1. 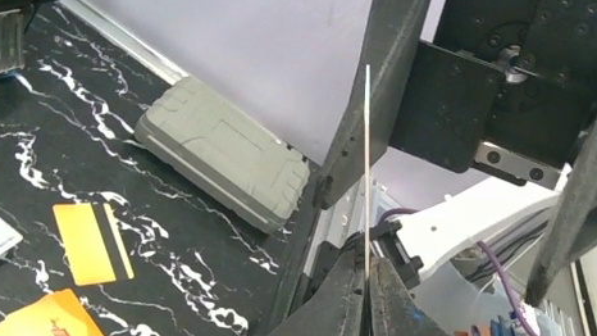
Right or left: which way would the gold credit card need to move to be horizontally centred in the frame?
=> right
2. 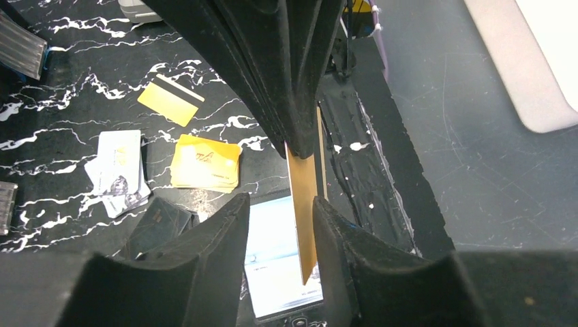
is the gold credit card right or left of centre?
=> left
